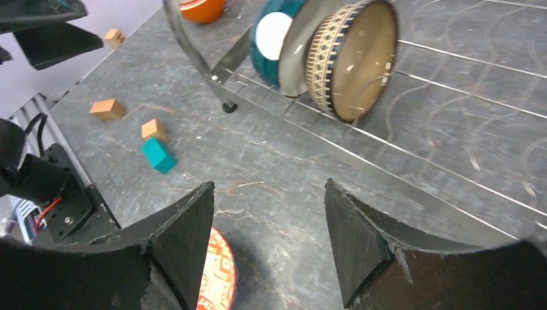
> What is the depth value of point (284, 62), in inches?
10.2 inches.
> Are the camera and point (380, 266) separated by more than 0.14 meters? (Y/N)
N.
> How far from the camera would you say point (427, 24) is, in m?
0.370 meters.
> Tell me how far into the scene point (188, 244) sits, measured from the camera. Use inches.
4.0 inches.
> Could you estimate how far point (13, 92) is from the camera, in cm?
59.0 centimeters.
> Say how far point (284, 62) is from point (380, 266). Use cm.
21.9 centimeters.
